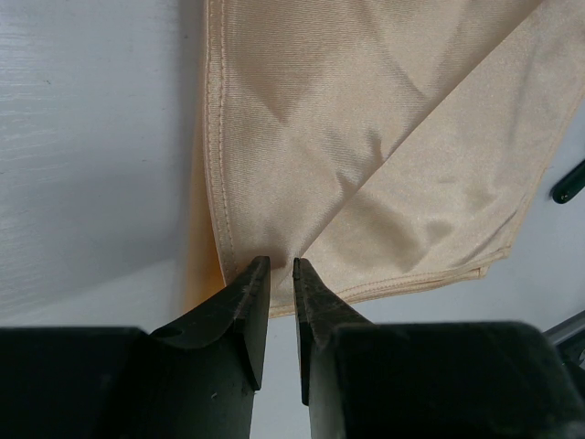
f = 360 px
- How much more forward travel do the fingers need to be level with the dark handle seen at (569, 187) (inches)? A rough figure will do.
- Roughly 4 inches ahead of the tips.
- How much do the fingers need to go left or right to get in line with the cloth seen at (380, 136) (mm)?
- Close to 47 millimetres right.
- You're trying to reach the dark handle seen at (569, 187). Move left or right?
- For the dark handle seen at (569, 187), it's right.
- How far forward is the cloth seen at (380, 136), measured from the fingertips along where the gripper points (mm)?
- Roughly 57 millimetres ahead of the tips.
